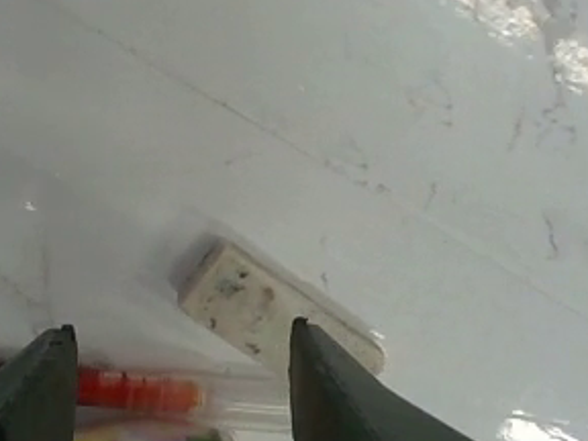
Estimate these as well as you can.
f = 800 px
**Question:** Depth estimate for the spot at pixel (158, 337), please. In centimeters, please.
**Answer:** 20.9 centimeters

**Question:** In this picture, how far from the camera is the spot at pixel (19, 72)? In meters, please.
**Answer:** 0.184 meters

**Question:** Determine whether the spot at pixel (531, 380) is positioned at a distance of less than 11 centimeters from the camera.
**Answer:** no

